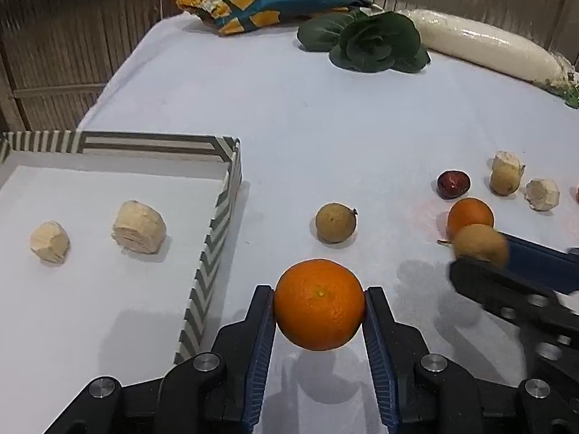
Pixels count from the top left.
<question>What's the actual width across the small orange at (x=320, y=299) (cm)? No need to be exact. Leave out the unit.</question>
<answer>3</answer>
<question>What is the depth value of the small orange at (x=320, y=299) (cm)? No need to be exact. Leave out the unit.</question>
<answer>11</answer>
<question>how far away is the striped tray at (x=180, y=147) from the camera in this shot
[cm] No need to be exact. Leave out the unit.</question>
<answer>22</answer>
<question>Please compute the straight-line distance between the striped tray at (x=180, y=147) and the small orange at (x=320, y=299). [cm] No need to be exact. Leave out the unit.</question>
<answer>17</answer>
